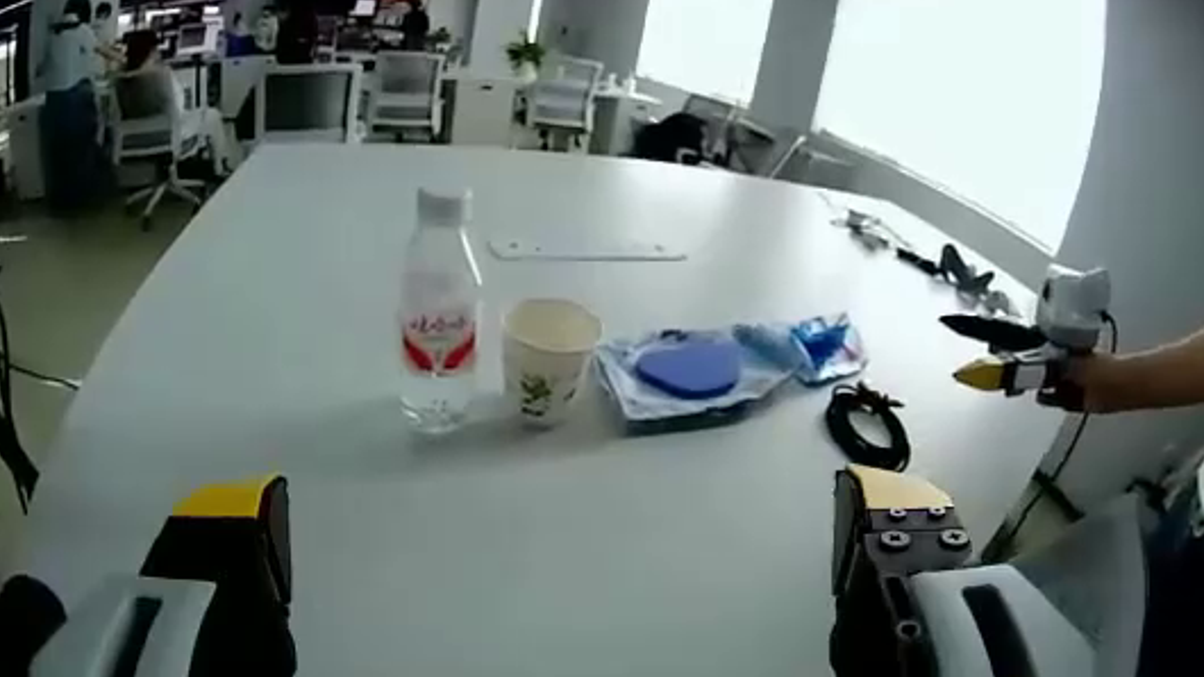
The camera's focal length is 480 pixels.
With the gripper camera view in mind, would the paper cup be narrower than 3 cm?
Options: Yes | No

No

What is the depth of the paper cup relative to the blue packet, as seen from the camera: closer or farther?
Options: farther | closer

closer

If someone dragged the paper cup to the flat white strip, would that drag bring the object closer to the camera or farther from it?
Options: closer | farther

farther

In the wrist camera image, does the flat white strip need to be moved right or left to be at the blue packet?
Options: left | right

right

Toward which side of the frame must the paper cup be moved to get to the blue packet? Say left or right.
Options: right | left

right

